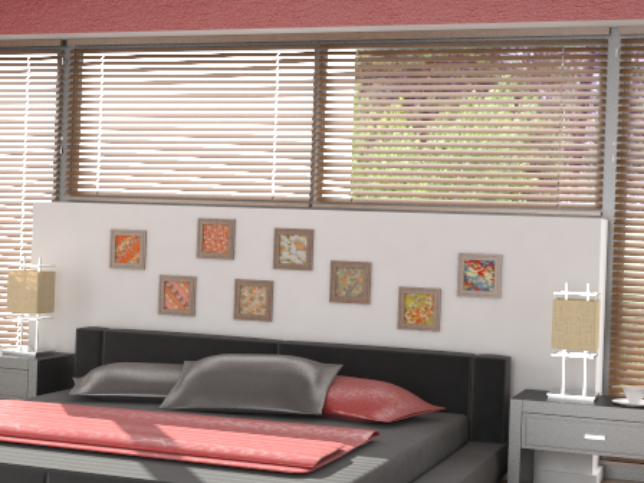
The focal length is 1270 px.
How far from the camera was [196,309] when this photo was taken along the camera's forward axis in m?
6.34

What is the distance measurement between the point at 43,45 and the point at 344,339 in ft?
7.84

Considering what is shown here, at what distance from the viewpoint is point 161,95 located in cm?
672

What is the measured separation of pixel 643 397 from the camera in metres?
5.96

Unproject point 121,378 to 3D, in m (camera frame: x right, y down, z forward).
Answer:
(-0.89, 0.61, 5.62)

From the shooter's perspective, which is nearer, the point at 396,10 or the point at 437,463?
the point at 437,463

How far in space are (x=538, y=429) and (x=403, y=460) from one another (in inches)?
39.0

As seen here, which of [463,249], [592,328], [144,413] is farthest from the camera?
[463,249]

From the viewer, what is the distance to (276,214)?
622 cm

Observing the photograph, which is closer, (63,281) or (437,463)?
(437,463)

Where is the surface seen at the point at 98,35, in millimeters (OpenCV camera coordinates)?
(-1192, -1101, 6729)

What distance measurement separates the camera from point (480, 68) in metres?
6.26

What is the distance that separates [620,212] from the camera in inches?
237

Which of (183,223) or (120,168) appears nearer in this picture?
(183,223)

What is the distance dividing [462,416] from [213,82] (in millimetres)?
2204

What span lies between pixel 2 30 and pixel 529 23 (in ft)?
9.27

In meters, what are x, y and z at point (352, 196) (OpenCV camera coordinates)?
(0.15, -0.23, 6.45)

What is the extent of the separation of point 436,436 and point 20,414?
5.36 feet

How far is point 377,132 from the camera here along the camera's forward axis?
6.41 m

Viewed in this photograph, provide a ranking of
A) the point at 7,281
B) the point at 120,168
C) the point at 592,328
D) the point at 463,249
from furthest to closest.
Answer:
the point at 120,168
the point at 7,281
the point at 463,249
the point at 592,328

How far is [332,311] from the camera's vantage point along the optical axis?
20.1 feet

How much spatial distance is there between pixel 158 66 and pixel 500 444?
2.71 meters

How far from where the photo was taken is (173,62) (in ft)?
22.0
